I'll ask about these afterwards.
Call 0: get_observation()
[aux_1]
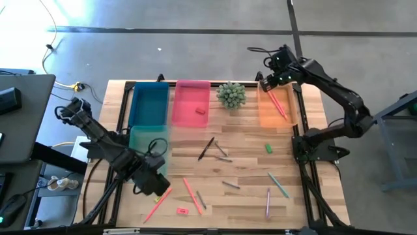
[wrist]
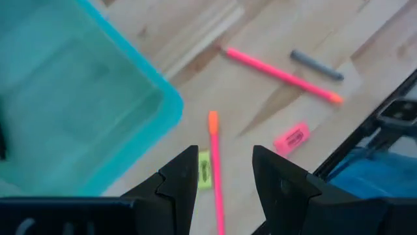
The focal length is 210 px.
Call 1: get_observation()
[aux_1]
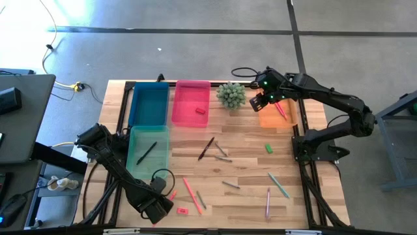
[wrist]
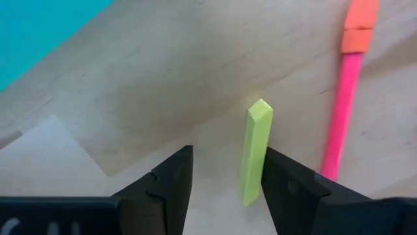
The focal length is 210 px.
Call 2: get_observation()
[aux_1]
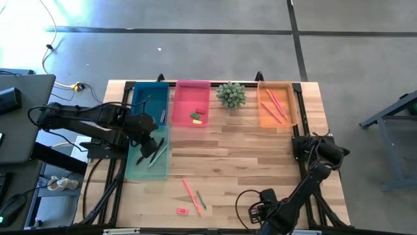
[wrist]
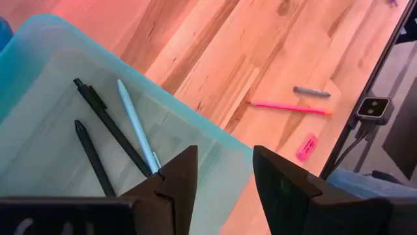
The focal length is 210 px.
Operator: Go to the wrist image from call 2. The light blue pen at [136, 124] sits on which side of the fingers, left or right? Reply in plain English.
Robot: The lateral correction needed for the light blue pen at [136, 124] is to the left.
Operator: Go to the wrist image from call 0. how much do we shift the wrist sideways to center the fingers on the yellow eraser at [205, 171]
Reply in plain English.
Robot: The left-right offset of the yellow eraser at [205, 171] with respect to the end effector is 1.6 cm to the left.
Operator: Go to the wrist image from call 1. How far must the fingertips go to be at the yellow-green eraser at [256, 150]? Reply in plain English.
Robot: The distance separating the yellow-green eraser at [256, 150] from the fingertips is 1.6 cm.
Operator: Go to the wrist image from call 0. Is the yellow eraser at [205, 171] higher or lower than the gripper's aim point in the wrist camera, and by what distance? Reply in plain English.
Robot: In the gripper's frame, the yellow eraser at [205, 171] sits relative to its pointing line, up or down, at 8.8 cm down.
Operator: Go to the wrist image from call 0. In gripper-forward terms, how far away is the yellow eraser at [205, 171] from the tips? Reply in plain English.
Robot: The approach-axis offset between the TCP and the yellow eraser at [205, 171] is 12.0 cm.
